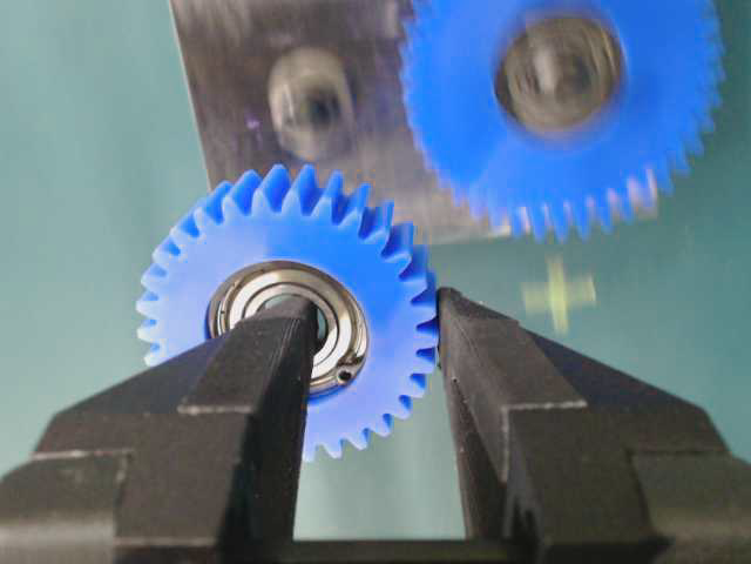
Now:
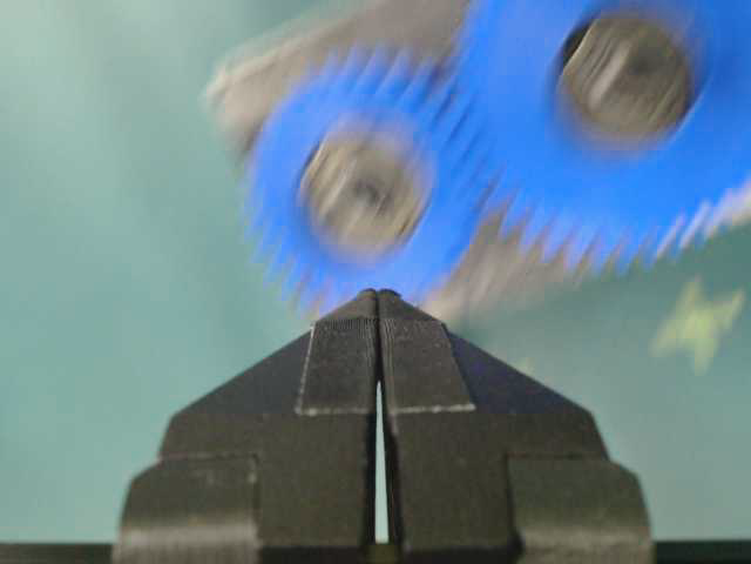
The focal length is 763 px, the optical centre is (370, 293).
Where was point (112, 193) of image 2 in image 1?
[24, 46]
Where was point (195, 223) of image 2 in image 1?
[109, 100]
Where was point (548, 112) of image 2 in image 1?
[489, 98]
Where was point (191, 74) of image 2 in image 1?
out of view
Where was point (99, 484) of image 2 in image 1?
out of view
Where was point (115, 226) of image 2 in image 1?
[21, 81]
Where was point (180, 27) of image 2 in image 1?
out of view
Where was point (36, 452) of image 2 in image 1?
out of view
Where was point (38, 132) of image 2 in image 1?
out of view
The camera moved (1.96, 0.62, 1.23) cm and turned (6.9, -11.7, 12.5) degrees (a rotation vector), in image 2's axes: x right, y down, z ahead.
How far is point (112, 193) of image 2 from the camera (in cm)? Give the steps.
Same point in image 1: (24, 46)
Lens distortion: small
With the camera's turn undone = (24, 46) rotated by (-6.9, 11.7, -12.5) degrees = (173, 214)
Disparity in x = 173 - 112 = 61 px
Pixels from centre = 173 - 370 = -197 px
Depth = (focal length × move right - pixels from centre × move ahead) / disparity = (763 × 1.96 - (-197) × 1.23) / 61 = (1495.48 - (-242.31)) / 61 = 1737.79 / 61 = 28.5 cm
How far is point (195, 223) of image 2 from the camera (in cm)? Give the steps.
Same point in image 1: (109, 100)
Lens distortion: small
With the camera's turn undone = (109, 100) rotated by (-6.9, 11.7, -12.5) degrees = (253, 242)
Disparity in x = 253 - 195 = 58 px
Pixels from centre = 253 - 370 = -117 px
Depth = (focal length × move right - pixels from centre × move ahead) / disparity = (763 × 1.96 - (-117) × 1.23) / 58 = (1495.48 - (-143.91)) / 58 = 1639.39 / 58 = 28.3 cm
